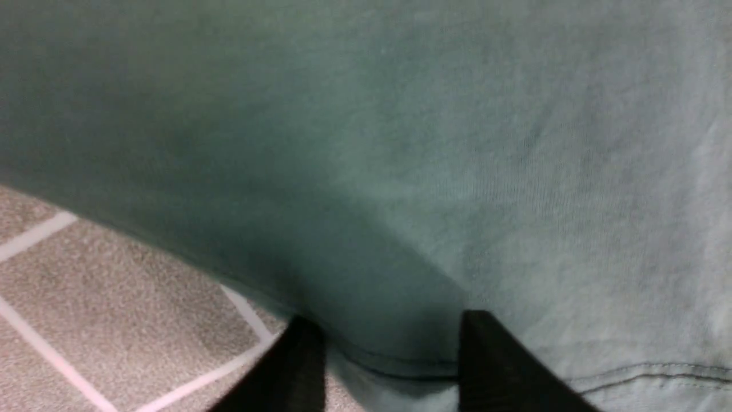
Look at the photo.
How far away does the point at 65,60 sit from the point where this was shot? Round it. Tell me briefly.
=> The z-distance from the camera to the point at 65,60 is 9 cm.
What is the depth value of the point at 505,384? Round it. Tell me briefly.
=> From where the picture was taken, the point at 505,384 is about 8 cm away.
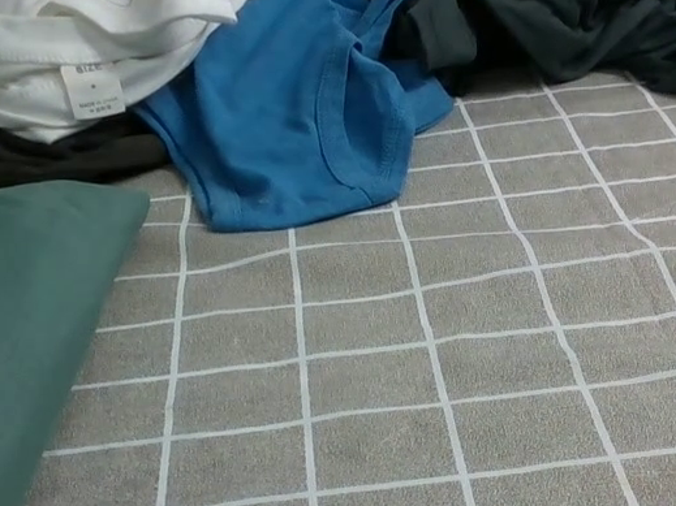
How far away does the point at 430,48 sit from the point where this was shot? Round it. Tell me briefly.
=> The z-distance from the camera to the point at 430,48 is 65 cm.
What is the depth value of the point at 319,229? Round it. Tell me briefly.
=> From where the picture was taken, the point at 319,229 is about 54 cm away.
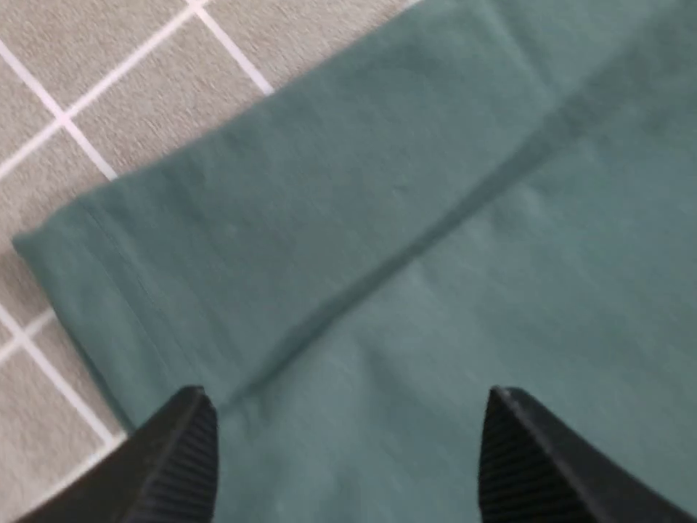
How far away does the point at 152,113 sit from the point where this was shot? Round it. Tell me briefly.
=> The z-distance from the camera to the point at 152,113 is 18 cm.
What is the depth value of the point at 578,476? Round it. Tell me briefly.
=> From where the picture was taken, the point at 578,476 is about 8 cm away.
